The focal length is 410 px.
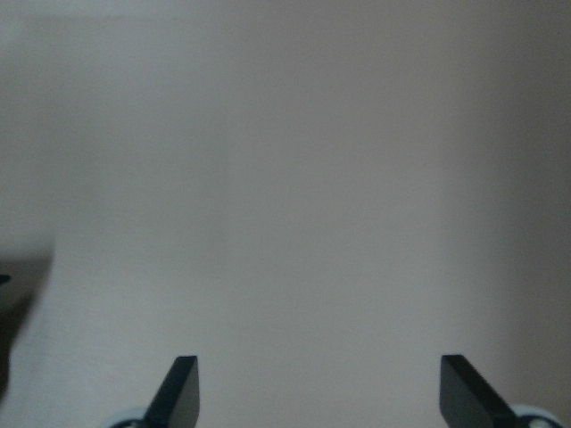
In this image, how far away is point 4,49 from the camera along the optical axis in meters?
0.376

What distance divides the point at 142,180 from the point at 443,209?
0.804ft

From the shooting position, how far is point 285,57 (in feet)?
1.163

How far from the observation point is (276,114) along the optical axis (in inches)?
13.62

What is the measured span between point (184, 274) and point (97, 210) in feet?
0.300

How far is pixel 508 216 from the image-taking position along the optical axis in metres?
0.317

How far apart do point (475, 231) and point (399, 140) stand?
0.092 meters

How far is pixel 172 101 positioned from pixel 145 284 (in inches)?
6.16

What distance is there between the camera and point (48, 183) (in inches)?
13.74

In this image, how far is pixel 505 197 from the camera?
0.320 meters

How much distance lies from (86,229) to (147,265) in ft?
0.197

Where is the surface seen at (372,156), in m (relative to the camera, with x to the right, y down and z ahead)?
(0.069, -0.045, 0.333)

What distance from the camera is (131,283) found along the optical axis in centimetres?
32.7

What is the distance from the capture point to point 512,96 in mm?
335

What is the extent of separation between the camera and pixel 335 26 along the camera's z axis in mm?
356

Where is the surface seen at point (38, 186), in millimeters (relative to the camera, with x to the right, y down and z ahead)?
(-210, -22, 349)

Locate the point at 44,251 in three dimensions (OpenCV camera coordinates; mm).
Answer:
(-198, 32, 336)

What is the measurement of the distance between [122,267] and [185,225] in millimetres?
60
